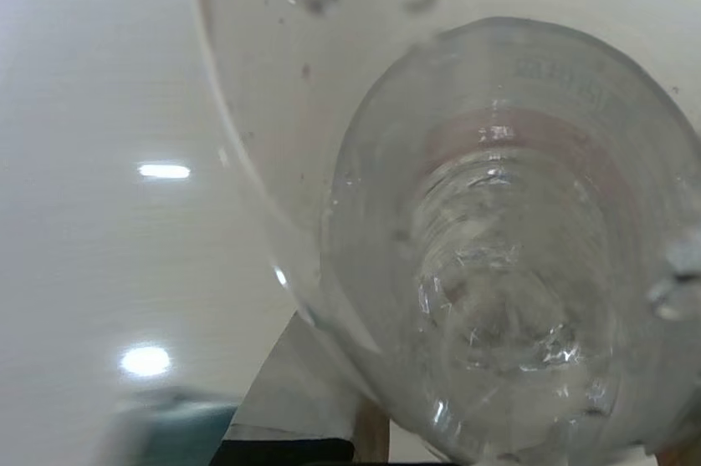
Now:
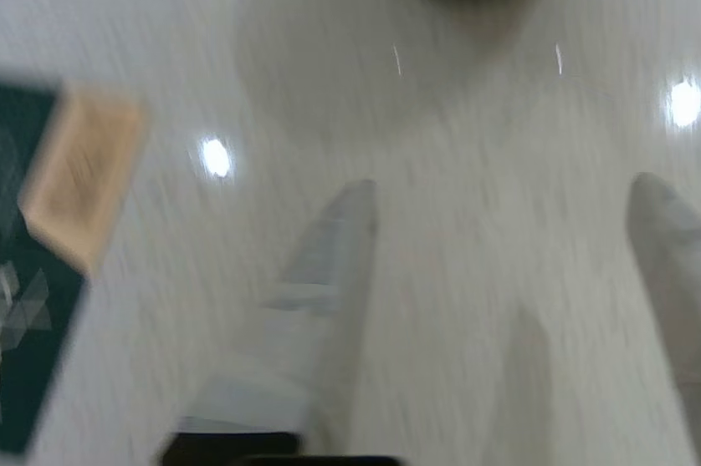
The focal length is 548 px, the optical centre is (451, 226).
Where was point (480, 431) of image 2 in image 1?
out of view
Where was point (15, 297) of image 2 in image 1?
out of view
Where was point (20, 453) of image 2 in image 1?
out of view
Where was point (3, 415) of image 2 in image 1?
out of view
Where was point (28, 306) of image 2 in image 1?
out of view
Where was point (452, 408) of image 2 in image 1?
out of view
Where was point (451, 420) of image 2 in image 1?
out of view
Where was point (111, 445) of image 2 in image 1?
out of view
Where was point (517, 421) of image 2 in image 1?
out of view
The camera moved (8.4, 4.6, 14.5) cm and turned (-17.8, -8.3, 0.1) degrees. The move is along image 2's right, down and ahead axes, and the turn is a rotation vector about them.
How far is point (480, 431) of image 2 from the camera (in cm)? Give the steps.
Same point in image 1: out of view, so can't triangulate
Estimated depth ≈ 17.2 cm
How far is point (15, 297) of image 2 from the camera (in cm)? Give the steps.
Same point in image 1: out of view, so can't triangulate
Estimated depth ≈ 18.9 cm
